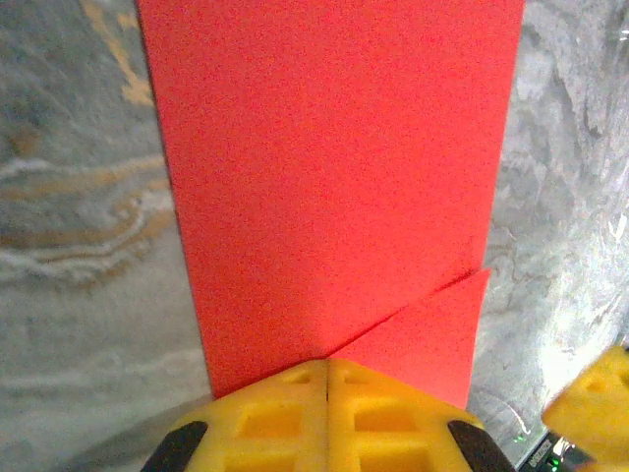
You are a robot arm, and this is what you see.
The camera sees the spot at x=195, y=77 at a depth of 55 millimetres.
Judging by eye, the spot at x=455, y=309 is 134 millimetres from the camera.
The camera depth at the spot at x=548, y=436 is 383 millimetres.
In camera coordinates, the spot at x=331, y=119 has a depth of 73 millimetres.
